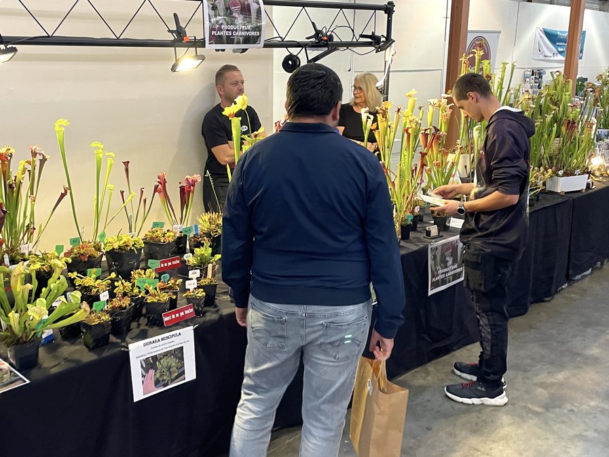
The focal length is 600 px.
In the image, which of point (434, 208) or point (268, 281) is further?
point (434, 208)

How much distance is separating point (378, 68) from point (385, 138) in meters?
3.42

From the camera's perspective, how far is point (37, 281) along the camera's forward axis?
2023 mm

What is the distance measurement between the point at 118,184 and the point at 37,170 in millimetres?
531

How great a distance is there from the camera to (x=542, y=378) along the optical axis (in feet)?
10.1

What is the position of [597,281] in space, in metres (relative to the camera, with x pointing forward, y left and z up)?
(4.62, -2.22, -0.40)

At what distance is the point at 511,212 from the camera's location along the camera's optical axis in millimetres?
2606

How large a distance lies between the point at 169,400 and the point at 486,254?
1471 millimetres

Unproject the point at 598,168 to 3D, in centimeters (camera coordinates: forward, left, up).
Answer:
(487, -235, 48)

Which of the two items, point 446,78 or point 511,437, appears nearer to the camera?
point 511,437

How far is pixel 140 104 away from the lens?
349cm

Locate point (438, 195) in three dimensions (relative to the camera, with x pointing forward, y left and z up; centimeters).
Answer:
(313, -70, 17)

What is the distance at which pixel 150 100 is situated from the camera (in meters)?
3.54

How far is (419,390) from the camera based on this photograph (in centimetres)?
293

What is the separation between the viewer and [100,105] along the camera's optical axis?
10.9 ft

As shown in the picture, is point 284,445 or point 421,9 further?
point 421,9

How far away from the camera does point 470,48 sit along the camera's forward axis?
7.02m

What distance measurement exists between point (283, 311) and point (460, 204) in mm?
1312

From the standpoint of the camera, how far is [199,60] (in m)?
3.29

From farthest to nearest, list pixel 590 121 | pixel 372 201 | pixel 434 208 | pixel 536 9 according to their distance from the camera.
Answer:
pixel 536 9
pixel 590 121
pixel 434 208
pixel 372 201

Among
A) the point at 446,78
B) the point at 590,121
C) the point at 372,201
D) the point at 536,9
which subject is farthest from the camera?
the point at 536,9

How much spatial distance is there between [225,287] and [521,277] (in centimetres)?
213

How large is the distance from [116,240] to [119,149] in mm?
1273
